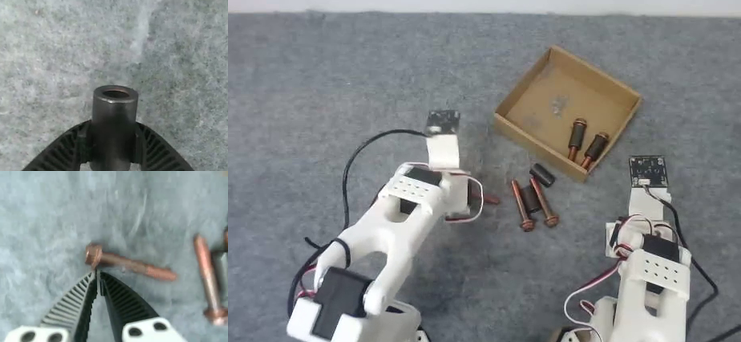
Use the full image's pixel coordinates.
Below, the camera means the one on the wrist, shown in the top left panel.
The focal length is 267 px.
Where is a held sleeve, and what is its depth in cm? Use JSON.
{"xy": [112, 113], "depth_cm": 11.0}
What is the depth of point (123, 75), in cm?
14.2
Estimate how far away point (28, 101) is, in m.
0.139
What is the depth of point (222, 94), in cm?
14.6
